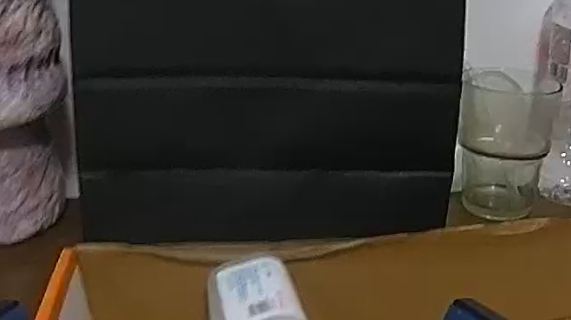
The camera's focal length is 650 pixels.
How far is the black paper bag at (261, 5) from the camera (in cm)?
40.9
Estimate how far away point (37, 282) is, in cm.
41.6
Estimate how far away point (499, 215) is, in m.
0.492
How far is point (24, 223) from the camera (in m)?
0.465
